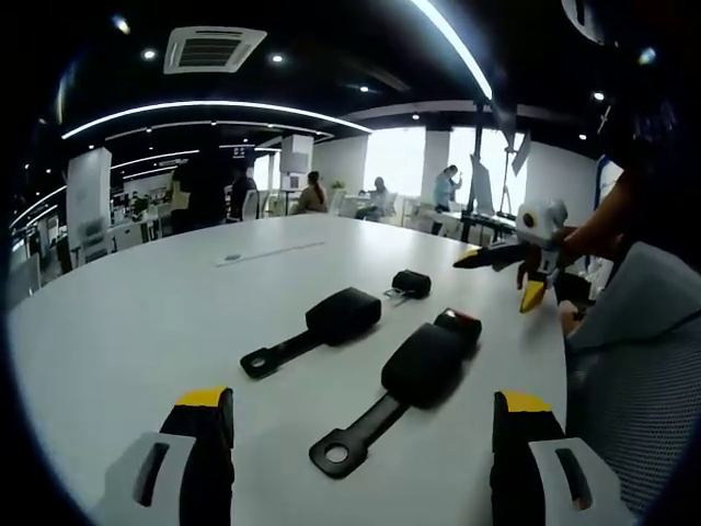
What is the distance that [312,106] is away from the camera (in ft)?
12.31

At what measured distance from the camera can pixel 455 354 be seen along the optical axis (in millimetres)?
172

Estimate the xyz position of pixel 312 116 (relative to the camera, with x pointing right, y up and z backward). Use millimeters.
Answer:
(-1031, 3541, -4038)

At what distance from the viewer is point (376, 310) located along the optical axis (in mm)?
254

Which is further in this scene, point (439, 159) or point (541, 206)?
point (439, 159)

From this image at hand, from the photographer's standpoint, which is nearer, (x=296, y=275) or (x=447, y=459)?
(x=447, y=459)

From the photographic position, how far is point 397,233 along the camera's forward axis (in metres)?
0.76

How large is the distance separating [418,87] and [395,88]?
15.54 inches

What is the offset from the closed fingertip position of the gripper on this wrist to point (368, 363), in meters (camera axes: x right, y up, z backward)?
(0.004, -0.016, -0.087)

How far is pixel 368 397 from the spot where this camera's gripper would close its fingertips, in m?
0.06

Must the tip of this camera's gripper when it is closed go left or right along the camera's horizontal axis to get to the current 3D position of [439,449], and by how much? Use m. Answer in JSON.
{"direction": "right", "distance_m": 0.050}

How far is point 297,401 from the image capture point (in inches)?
6.03

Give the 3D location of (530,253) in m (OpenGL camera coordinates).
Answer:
(0.256, 0.041, -0.281)

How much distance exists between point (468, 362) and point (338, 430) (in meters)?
0.15

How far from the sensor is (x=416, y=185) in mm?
4491

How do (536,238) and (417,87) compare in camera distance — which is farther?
(417,87)

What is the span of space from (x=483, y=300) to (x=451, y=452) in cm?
26.7

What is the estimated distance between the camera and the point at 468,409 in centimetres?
15.3

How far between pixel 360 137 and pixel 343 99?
1453mm

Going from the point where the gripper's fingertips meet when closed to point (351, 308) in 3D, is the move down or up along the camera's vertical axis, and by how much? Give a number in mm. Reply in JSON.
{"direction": "up", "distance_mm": 30}

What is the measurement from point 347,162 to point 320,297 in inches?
233.52

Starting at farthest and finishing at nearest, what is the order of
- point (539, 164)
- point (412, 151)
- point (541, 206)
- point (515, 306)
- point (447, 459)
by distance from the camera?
point (412, 151) > point (539, 164) > point (515, 306) > point (541, 206) > point (447, 459)

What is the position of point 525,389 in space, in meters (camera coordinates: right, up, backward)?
(0.157, -0.104, -0.164)

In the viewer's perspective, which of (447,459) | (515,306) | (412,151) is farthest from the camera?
(412,151)

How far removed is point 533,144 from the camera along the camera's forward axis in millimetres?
2705

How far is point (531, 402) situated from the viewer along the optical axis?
0.235ft

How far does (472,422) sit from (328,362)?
0.14 m
